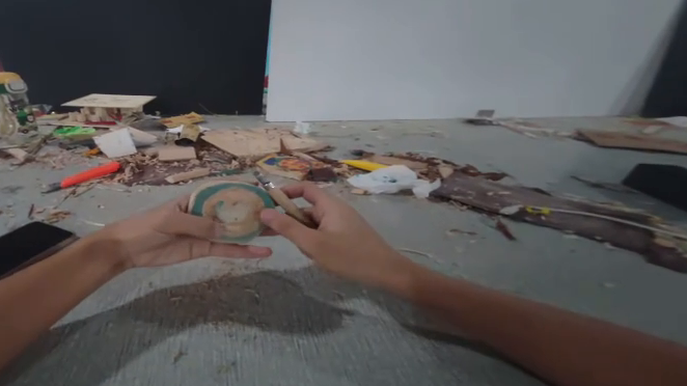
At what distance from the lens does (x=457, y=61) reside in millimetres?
1131

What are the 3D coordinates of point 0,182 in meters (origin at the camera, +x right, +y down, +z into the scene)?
(-0.556, -0.015, 0.395)

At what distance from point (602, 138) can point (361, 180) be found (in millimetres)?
747

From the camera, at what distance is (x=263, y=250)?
0.28 metres

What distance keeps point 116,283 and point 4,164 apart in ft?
1.62

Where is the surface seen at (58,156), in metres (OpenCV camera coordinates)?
(-0.563, -0.094, 0.522)

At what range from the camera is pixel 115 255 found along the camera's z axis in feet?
0.74

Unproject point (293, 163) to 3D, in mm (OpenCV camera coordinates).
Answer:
(-86, -68, 599)

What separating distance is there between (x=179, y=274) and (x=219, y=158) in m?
0.37

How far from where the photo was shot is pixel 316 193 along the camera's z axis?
302mm

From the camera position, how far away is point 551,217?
56.8 centimetres

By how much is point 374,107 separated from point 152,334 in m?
1.01

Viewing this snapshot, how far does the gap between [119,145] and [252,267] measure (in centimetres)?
47.6

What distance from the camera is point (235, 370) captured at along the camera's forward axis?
0.24m

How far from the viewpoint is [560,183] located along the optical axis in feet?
2.35

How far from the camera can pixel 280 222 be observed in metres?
0.28

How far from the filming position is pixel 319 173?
0.58m
